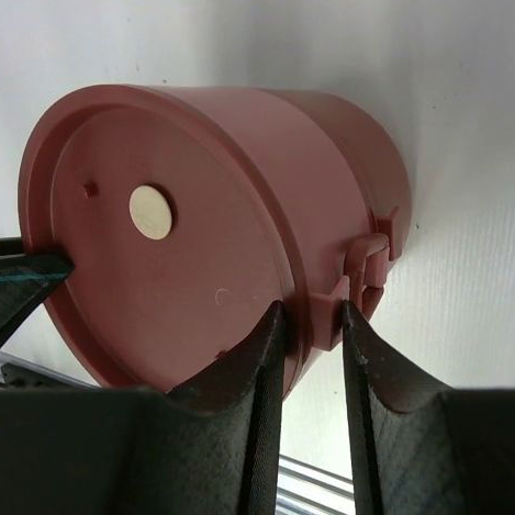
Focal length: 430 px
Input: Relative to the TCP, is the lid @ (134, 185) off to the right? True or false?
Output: False
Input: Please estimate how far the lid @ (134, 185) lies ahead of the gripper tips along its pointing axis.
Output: About 1.8in.
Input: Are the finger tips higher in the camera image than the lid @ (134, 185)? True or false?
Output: False.
